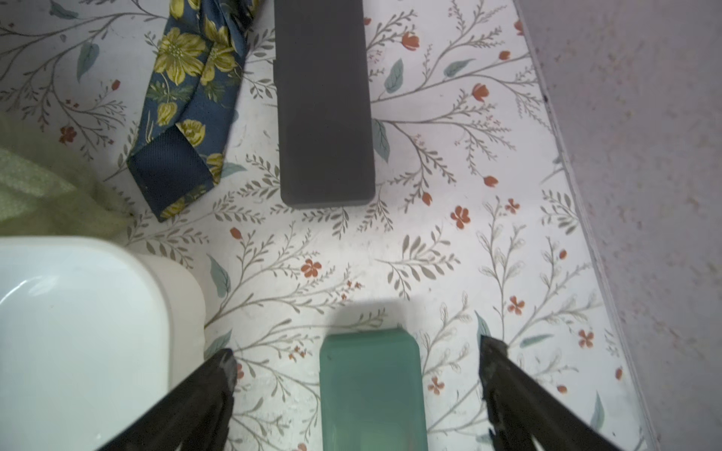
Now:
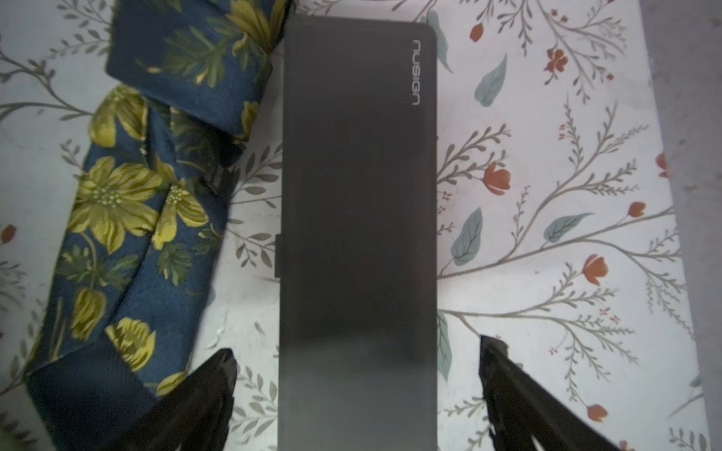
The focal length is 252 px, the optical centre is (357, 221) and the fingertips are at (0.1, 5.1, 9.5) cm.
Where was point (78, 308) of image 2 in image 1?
[160, 112]
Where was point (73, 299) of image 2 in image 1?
[157, 110]
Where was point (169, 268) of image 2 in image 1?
[211, 93]
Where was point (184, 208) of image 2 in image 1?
[218, 61]
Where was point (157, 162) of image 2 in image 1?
[206, 22]
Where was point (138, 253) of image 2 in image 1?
[193, 85]
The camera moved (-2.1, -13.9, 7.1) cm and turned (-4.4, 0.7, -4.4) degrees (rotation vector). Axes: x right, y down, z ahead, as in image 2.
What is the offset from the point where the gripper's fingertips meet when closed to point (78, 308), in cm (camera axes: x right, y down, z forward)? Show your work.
In image 1: (160, 112)
Lens distortion: small
Without the rotation = (160, 112) rotated by (4.4, -0.7, 4.4) degrees = (157, 71)
Shift in y = 71 − 308 = -237 px
Pixels from centre = 71 − 221 = -150 px
Depth = (focal length × move down − pixels from centre × move ahead) ÷ shift = (252 × (-13.9) − (-150) × 7.1) ÷ (-237) = (-3502.8 − (-1065)) ÷ (-237) = -2437.8 ÷ (-237) = 10.3 cm
Right of the camera ≈ -11.5 cm
Down from the camera ≈ 3.4 cm
From the fingertips = (right, down, depth) − fingertips = (-11.5, 3.4, 10.3) − (0.1, 5.1, 9.5) = (-11.6, -1.7, 0.8) cm
Between the fingers? no
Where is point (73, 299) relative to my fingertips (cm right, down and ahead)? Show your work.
In image 1: (157, 110)
Lens distortion: small, but non-square pixels can throw off triangulation
Depth ≈ 11.3 cm
Right of the camera ≈ -12.8 cm
Down from the camera ≈ 3.3 cm
From the fingertips = (right, down, depth) − fingertips = (-12.8, 3.3, 11.3) − (0.1, 5.1, 9.5) = (-12.9, -1.8, 1.8) cm
Between the fingers? no
